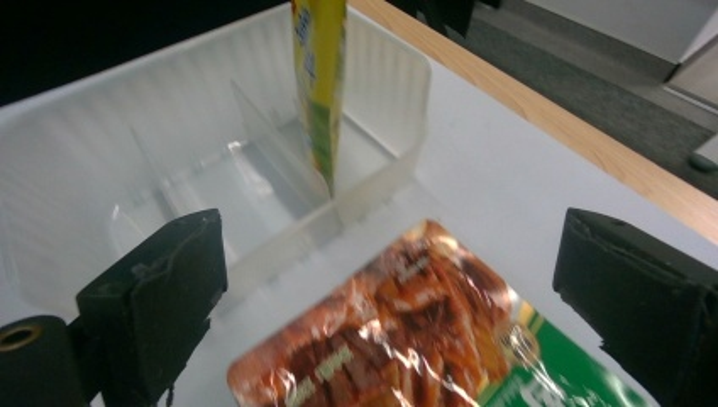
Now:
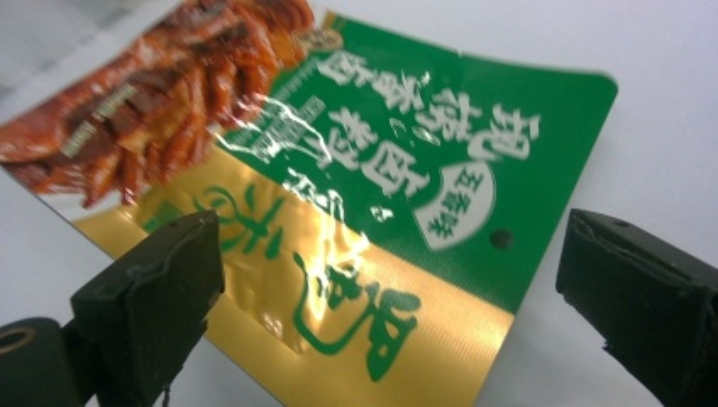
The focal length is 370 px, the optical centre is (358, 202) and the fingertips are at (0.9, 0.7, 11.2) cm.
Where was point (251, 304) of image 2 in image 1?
out of view
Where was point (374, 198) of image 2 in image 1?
out of view
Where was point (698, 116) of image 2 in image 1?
out of view
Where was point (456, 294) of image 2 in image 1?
out of view
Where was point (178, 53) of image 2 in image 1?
[389, 318]
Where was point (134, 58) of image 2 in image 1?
[347, 303]
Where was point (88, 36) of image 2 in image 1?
[305, 253]
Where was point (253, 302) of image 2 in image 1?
out of view
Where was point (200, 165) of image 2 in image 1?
out of view
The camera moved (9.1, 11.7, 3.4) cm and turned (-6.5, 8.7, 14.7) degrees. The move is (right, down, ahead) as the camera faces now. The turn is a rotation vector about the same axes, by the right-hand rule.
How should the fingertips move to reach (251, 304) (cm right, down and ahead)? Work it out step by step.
Same point in image 1: out of view, so can't triangulate
Estimated depth: about 12.8 cm
Right of the camera = (x - centre x) * depth / focal length = (251 - 358) * 12.8 / 370 = -3.7 cm
Down from the camera = (y - centre y) * depth / focal length = (304 - 202) * 12.8 / 370 = 3.5 cm
From the fingertips = (right, down, depth) - fingertips = (-3.7, 3.5, 12.8) - (0.9, 0.7, 11.2) = (-4.6, 2.8, 1.6) cm
Between the fingers? no
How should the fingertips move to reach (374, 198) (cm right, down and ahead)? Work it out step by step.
Same point in image 1: out of view, so can't triangulate
Estimated depth: about 14.1 cm
Right of the camera = (x - centre x) * depth / focal length = (374 - 358) * 14.1 / 370 = 0.6 cm
Down from the camera = (y - centre y) * depth / focal length = (198 - 202) * 14.1 / 370 = -0.2 cm
From the fingertips = (right, down, depth) - fingertips = (0.6, -0.2, 14.1) - (0.9, 0.7, 11.2) = (-0.3, -0.9, 2.9) cm
Between the fingers? no
